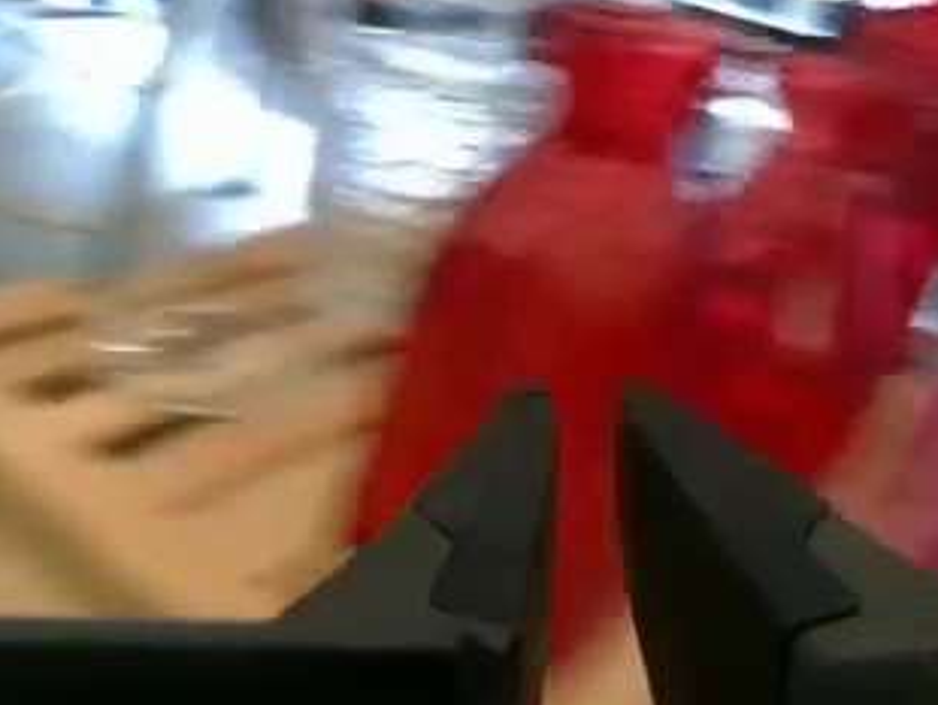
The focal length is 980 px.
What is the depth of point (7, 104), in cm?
366.2
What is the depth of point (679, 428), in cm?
9.1
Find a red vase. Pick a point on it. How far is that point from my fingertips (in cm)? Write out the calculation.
Where the fingertips would meet: pixel (578, 422), depth ≈ 11.0 cm
Red vase: pixel (549, 282), depth ≈ 16.9 cm
Forward = object depth - fingertip depth = 16.9 - 11.0 = 5.9 cm
Right of the fingertips ≈ 0.1 cm
Down from the fingertips ≈ -1.4 cm
Distance = √(forward² + right² + down²) = √(5.9² + 0.1² + (-1.4)²) = 6.1 cm
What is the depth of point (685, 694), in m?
0.078
